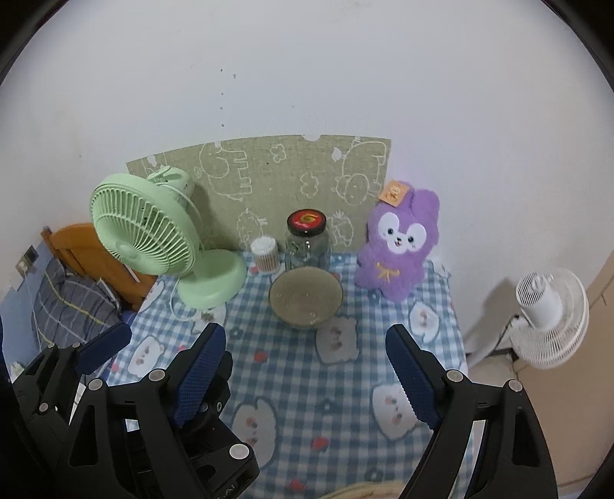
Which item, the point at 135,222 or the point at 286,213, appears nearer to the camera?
the point at 135,222

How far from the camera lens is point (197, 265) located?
1.540 ft

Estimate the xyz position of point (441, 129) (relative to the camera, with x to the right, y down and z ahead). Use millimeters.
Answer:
(238, -235, 313)

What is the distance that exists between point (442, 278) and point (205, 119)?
0.600 metres

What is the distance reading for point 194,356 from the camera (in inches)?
3.21

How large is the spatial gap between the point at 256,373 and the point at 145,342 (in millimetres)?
260

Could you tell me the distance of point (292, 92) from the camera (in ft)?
1.023

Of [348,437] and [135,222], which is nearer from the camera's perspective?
[135,222]

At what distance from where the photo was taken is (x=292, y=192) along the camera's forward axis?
0.456 metres

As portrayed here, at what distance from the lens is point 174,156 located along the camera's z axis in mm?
411

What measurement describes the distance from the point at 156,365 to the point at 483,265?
32.14 inches

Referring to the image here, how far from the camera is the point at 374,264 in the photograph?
42.6 cm

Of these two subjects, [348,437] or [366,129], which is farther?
[366,129]

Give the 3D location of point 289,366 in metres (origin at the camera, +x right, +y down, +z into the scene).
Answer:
(-0.027, 0.173, 0.374)

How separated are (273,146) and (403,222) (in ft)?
0.882

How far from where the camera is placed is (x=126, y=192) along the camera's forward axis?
231 mm

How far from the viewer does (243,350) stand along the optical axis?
39.8 centimetres
